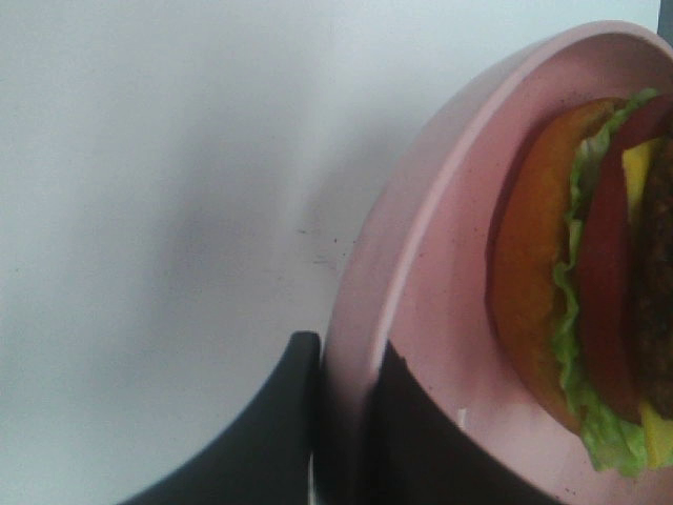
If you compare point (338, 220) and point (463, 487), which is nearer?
point (463, 487)

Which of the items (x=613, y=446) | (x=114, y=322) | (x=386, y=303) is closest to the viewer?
(x=386, y=303)

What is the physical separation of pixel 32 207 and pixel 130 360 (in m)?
0.055

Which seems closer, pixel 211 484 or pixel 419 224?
pixel 211 484

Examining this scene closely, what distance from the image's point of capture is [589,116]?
0.452ft

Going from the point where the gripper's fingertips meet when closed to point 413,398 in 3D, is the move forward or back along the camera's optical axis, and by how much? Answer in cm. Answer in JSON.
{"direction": "back", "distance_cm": 3.2}

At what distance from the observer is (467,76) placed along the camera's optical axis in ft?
0.788

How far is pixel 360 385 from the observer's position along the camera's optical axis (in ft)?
0.290

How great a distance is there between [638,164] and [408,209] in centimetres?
6.6

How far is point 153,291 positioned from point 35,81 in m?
0.071

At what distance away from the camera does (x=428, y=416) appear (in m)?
0.084

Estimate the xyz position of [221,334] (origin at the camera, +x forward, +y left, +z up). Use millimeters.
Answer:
(184, 40, -35)

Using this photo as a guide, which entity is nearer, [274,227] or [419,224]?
[419,224]

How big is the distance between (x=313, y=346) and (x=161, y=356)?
8.7 centimetres

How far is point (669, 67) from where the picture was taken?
0.143 meters

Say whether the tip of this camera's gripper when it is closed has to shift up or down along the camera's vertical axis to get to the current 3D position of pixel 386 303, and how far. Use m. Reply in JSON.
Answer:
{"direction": "up", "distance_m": 0.020}

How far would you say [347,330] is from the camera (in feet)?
0.305

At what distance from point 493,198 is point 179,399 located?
120 mm

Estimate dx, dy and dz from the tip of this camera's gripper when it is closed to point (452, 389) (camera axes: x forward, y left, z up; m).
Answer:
(0.024, -0.031, -0.012)

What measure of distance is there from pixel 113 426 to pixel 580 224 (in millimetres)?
149

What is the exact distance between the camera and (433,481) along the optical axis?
6.6 centimetres

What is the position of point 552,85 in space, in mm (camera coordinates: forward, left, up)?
(143, -58, 40)

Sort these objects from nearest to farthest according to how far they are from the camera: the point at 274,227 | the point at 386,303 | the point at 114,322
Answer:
the point at 386,303
the point at 114,322
the point at 274,227

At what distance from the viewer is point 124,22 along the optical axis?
0.543ft

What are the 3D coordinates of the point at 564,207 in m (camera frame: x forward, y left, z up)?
(0.133, -0.057, 0.006)

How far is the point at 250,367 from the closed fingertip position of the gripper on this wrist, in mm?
78

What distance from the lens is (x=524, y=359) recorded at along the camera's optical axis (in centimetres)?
14.5
